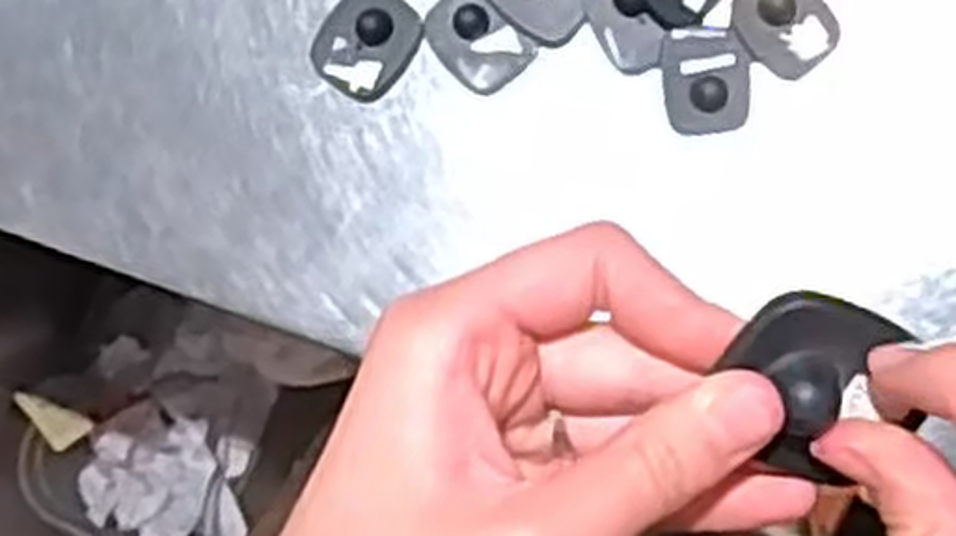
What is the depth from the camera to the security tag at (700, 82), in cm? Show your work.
Edges: (704, 29), (704, 136)
Actual size parallel to the image plane: about 4.5 cm
Size in pixels = 136 - 29 = 107 px
Focal length: about 1420 px
Distance from the camera = focal length * actual size / size in pixels = 1420 * 4.5 / 107 = 59.7 cm
